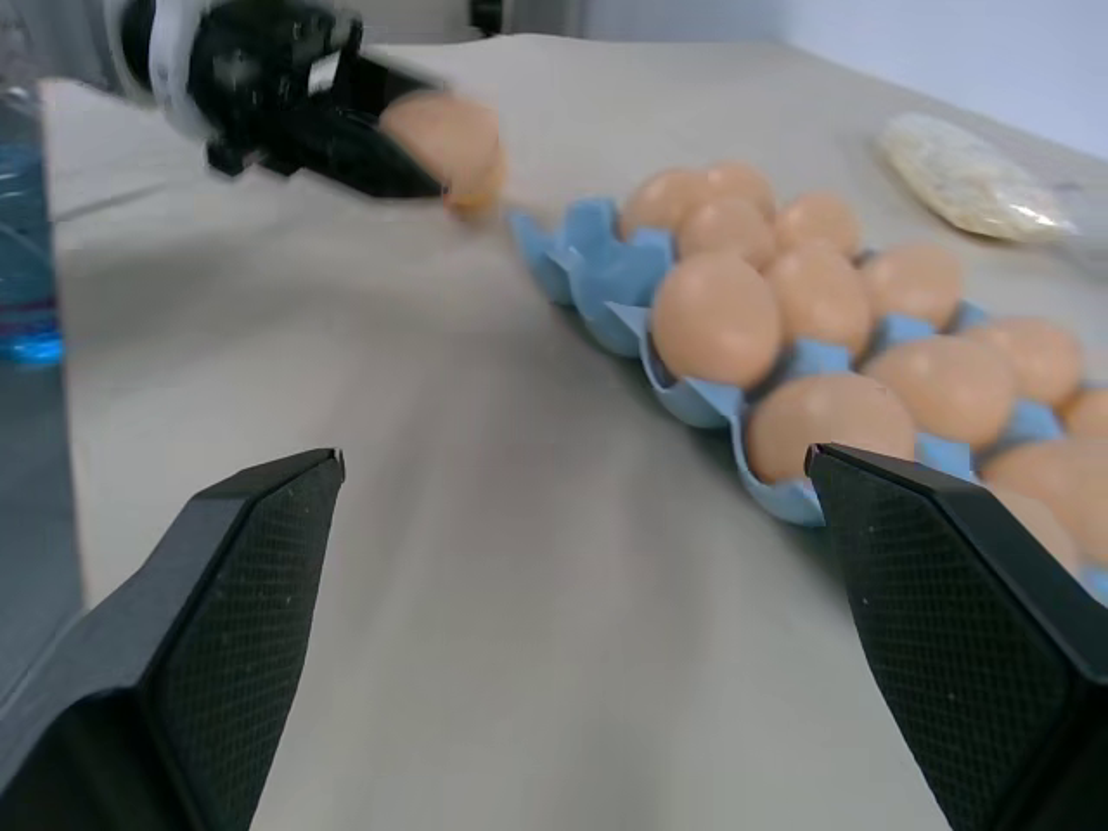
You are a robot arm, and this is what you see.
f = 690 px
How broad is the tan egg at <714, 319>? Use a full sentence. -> To grasp the tan egg at <714, 319>, the gripper must open about 0.04 metres.
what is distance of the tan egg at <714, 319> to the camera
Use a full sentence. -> Looking through the camera, the tan egg at <714, 319> is about 0.22 metres away.
